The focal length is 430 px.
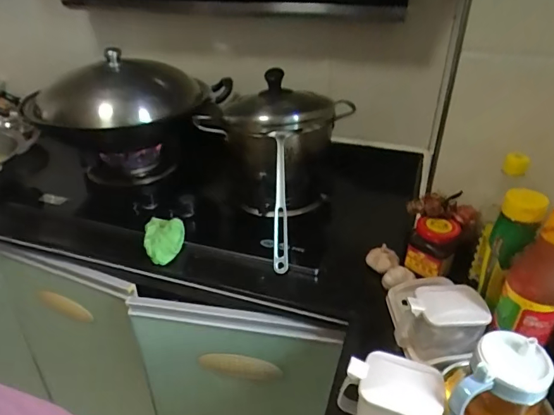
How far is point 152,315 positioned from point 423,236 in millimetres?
511

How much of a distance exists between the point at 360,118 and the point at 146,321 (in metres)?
0.746

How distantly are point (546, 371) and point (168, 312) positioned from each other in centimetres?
59.2

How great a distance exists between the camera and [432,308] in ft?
1.927

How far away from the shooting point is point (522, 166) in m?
0.646

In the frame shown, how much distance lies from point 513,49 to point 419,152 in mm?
428

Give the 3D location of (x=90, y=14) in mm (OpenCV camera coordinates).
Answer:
(-483, -501, 1126)

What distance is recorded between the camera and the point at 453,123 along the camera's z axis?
2.302 feet

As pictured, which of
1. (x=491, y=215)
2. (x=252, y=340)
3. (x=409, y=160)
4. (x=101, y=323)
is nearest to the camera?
(x=491, y=215)

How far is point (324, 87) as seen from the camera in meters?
1.106

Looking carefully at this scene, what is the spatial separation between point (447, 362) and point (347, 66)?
0.740 metres

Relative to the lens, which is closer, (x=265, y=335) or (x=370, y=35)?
(x=265, y=335)

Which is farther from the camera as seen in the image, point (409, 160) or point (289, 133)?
point (409, 160)

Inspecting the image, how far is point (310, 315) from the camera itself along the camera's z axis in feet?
2.383

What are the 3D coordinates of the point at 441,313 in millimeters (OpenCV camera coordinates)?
(219, 141, 579)

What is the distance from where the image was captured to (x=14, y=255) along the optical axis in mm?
942

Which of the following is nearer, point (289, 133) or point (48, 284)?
point (289, 133)

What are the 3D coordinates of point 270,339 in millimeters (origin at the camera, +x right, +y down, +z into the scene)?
(-12, 236, 778)

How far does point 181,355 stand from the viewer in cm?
85.8

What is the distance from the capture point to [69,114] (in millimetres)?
1041

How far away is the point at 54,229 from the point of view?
897mm

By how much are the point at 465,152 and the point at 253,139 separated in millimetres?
378

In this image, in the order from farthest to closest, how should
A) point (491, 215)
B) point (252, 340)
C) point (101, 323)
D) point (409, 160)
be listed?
point (409, 160), point (101, 323), point (252, 340), point (491, 215)
